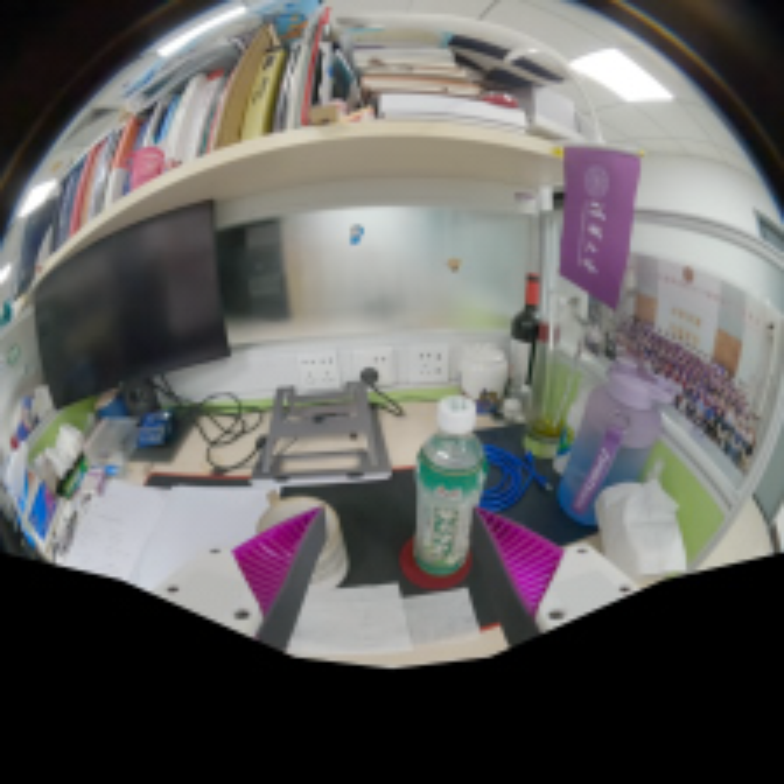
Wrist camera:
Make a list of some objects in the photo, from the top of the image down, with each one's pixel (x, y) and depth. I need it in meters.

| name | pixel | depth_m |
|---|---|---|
| purple pennant flag | [600, 187] | 0.226 |
| dark wine bottle | [526, 323] | 0.547 |
| purple blue water bottle | [621, 425] | 0.255 |
| green plastic bottle | [449, 463] | 0.224 |
| coiled blue cable | [516, 474] | 0.445 |
| white paper sheet | [194, 519] | 0.355 |
| red round coaster | [418, 575] | 0.305 |
| white paper sheet | [446, 614] | 0.258 |
| white paper sheet | [341, 621] | 0.250 |

